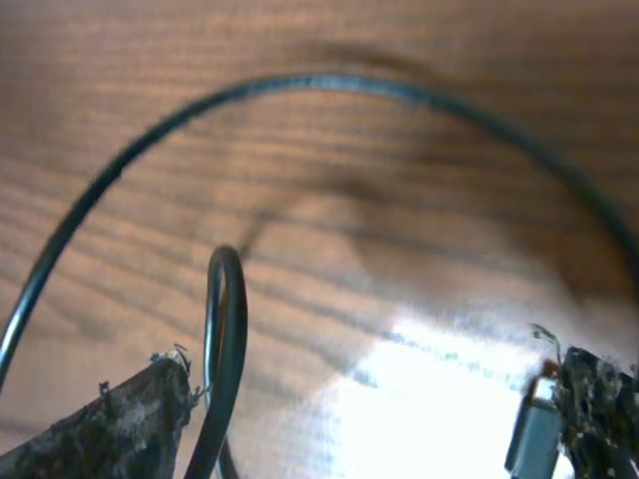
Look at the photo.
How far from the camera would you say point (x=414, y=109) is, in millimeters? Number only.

131

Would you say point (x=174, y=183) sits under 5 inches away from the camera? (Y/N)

N

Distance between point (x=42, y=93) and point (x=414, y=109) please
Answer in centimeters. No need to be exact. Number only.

17

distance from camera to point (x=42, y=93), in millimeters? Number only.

213

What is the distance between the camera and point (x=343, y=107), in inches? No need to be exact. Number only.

6

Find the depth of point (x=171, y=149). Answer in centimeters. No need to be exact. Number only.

18

